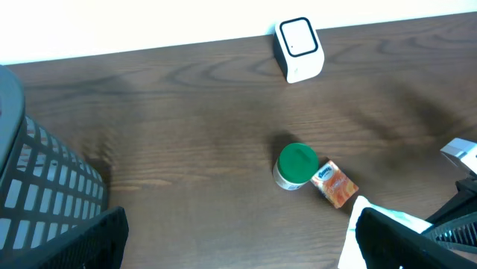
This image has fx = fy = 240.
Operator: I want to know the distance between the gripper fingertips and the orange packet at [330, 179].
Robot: Approximately 39.5 cm
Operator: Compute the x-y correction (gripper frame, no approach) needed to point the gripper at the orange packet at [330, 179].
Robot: Right by 16.7 cm, down by 20.0 cm
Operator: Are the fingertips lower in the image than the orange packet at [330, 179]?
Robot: Yes
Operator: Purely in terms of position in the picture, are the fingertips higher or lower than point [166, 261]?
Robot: Higher
